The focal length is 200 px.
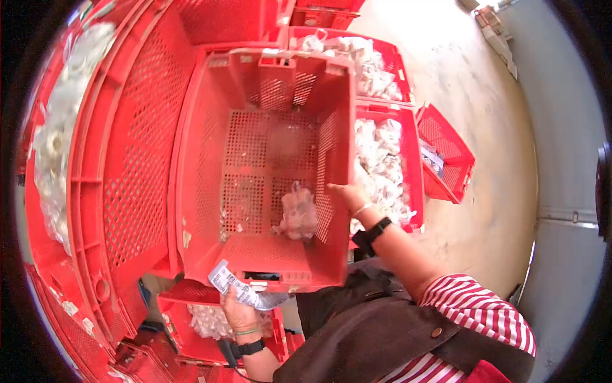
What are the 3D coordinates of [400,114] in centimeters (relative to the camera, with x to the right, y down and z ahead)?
(41.6, -37.3, 81.0)

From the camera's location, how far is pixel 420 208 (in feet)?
2.742

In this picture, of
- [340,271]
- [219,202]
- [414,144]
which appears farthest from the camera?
[414,144]

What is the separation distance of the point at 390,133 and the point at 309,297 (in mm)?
754

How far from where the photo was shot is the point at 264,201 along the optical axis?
2.361 ft

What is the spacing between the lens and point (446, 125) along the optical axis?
41.19 inches

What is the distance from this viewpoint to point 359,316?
0.255 m

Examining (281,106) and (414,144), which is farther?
(414,144)

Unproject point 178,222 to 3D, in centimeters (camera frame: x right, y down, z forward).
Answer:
(-31.1, 6.8, 37.1)

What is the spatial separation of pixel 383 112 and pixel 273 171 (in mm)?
557

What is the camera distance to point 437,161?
1.235 m

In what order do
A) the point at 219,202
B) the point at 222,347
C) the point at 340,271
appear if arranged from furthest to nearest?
the point at 219,202 > the point at 340,271 > the point at 222,347

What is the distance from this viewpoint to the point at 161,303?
2.048 ft

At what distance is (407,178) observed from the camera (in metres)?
0.913

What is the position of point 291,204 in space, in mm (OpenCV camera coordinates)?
(-76, 39, 692)

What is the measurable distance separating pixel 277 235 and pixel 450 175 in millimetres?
1308

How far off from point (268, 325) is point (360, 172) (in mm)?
906

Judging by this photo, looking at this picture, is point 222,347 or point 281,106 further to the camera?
point 281,106

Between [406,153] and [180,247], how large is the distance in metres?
1.002

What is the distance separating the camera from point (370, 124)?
0.790 metres

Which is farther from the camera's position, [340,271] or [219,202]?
[219,202]

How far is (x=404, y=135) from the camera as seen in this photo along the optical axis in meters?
0.869

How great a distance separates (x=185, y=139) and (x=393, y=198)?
83.7 cm
